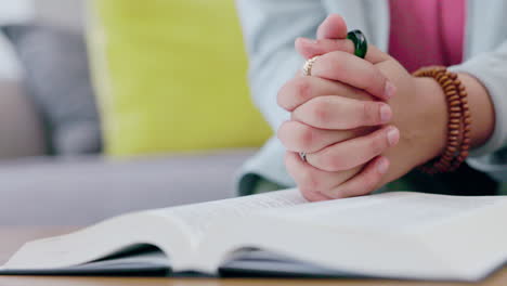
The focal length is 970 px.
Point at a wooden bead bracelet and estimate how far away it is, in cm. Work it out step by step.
Location: (453, 121)
Edge pixels: (444, 67), (453, 170)
Size in pixels = sqrt((453 - 444)^2 + (170 - 67)^2) = 103 px
Real size ≈ 5.9 cm
Distance = focal length * real size / size in pixels = 970 * 5.9 / 103 = 55.6 cm
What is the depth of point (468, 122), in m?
0.553
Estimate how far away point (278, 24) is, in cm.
68.2
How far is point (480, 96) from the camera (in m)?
0.568
